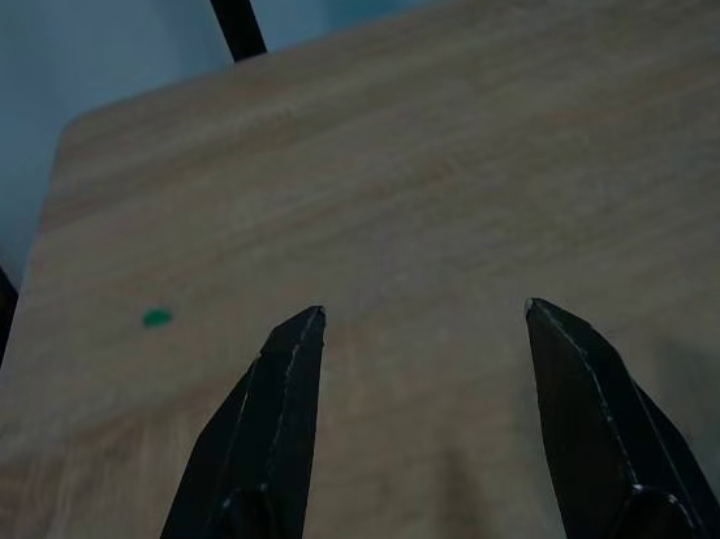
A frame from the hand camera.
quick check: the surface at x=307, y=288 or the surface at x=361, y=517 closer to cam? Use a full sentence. Of the surface at x=307, y=288 and the surface at x=361, y=517, nearest the camera position is the surface at x=361, y=517.
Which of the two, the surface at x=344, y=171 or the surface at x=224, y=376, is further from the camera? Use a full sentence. From the camera's viewpoint, the farther of the surface at x=344, y=171 and the surface at x=224, y=376 is the surface at x=344, y=171.
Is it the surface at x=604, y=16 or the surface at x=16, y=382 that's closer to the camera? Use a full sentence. In the comparison between the surface at x=604, y=16 and the surface at x=16, y=382, the closer to the camera is the surface at x=16, y=382.
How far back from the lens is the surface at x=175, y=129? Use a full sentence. The surface at x=175, y=129 appears at a camera distance of 36.5 cm.
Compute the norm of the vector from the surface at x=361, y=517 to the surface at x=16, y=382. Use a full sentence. distance from the surface at x=361, y=517 to the surface at x=16, y=382 is roughly 16.7 cm
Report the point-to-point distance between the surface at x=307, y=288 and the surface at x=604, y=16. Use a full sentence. The real-world distance between the surface at x=307, y=288 and the surface at x=604, y=16 is approximately 29.7 cm.
